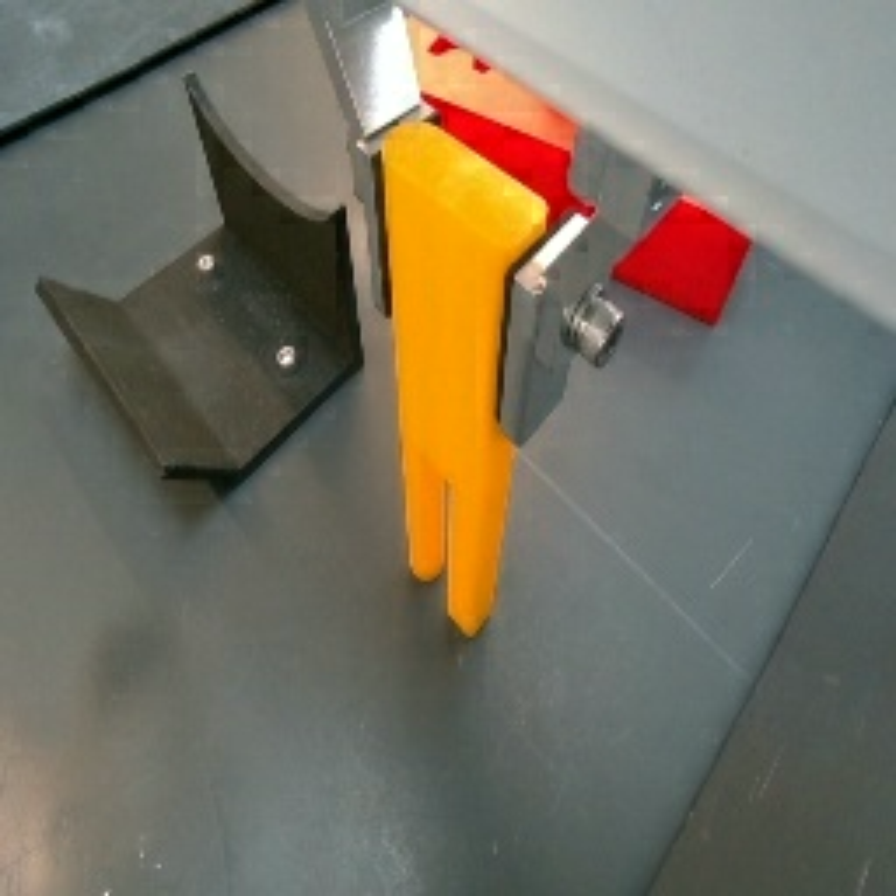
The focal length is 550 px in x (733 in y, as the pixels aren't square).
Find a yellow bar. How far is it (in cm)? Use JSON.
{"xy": [456, 225], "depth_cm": 11.6}
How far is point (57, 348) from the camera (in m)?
0.295
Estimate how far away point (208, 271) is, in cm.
30.5
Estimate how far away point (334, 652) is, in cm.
22.4
